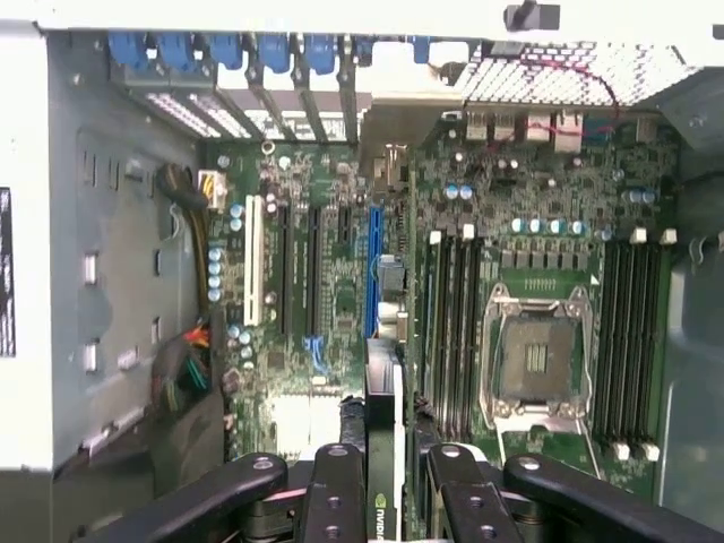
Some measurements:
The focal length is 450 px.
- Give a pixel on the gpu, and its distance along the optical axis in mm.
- [385, 384], 133 mm
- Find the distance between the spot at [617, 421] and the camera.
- Around 311 mm
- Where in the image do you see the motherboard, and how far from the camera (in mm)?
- [339, 259], 308 mm
